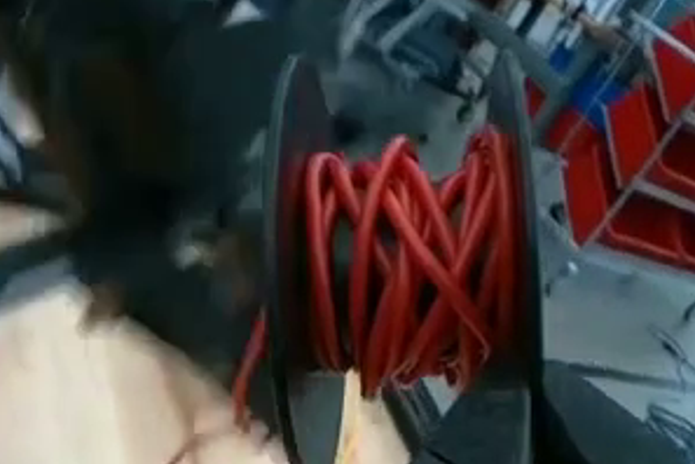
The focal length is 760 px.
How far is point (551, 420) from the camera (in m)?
0.09
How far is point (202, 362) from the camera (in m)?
0.23
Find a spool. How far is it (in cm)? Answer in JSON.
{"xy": [307, 387], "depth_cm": 11.5}
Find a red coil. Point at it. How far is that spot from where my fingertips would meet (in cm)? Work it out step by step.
Where the fingertips would meet: at (533, 389), depth ≈ 10.9 cm
Red coil: at (422, 315), depth ≈ 11.8 cm
Forward = object depth − fingertip depth = 11.8 − 10.9 = 0.9 cm
Right of the fingertips ≈ -1.6 cm
Down from the fingertips ≈ -1.0 cm
Straight-line distance = √(forward² + right² + down²) = √(0.9² + (-1.6)² + (-1.0)²) = 2.1 cm
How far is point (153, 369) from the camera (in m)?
0.53
